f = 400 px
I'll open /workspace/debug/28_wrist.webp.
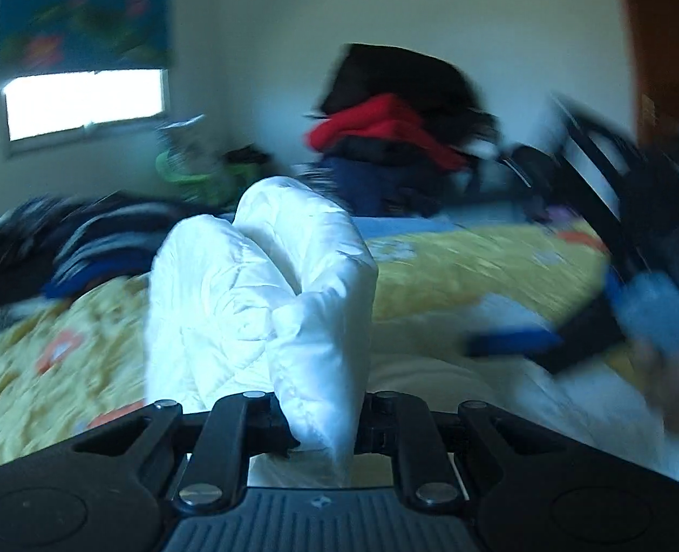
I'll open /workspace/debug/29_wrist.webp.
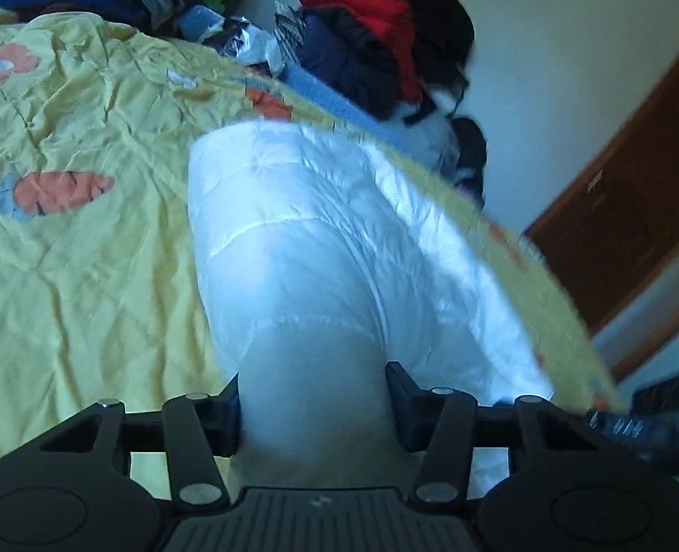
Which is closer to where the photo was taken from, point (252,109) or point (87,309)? point (87,309)
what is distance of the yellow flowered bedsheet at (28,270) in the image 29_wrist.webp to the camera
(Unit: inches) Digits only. 7.3
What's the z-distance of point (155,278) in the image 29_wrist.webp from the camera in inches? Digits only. 9.6
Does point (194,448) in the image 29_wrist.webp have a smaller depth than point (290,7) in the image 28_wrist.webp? Yes
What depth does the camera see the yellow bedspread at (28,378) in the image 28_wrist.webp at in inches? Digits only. 16.2
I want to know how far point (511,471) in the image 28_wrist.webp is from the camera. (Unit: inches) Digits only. 2.5
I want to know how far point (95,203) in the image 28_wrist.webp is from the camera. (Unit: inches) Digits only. 34.8
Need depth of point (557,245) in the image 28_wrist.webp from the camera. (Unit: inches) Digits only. 28.6
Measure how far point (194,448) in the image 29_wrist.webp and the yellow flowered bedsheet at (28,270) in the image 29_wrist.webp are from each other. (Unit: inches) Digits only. 7.6
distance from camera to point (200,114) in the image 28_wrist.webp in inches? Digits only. 98.9
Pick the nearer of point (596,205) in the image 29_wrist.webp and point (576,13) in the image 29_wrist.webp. point (576,13) in the image 29_wrist.webp
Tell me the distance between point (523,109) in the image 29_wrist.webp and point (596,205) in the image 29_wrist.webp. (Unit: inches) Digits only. 27.5
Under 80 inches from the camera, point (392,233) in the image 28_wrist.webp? Yes
